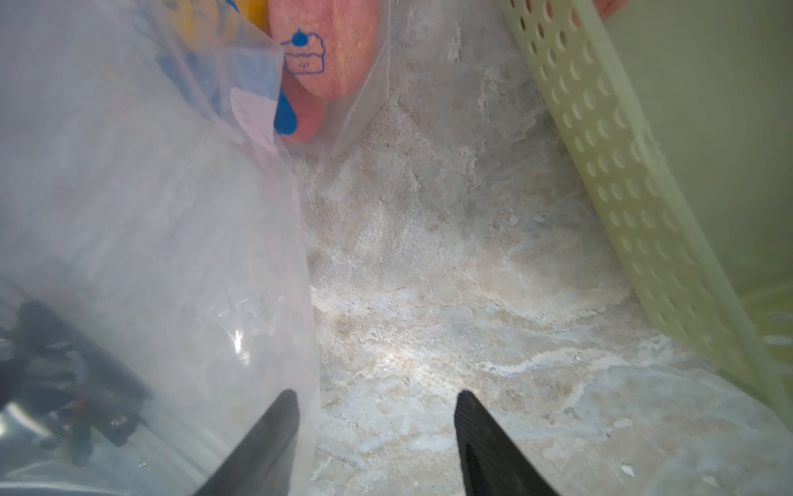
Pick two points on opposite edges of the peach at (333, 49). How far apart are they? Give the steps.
Physical span ~ 5.5 cm
Endpoints: (284, 49), (375, 49)
Span in pixels = 375 - 284 = 91 px
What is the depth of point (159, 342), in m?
0.286
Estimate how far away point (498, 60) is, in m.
0.194
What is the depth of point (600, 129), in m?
0.134
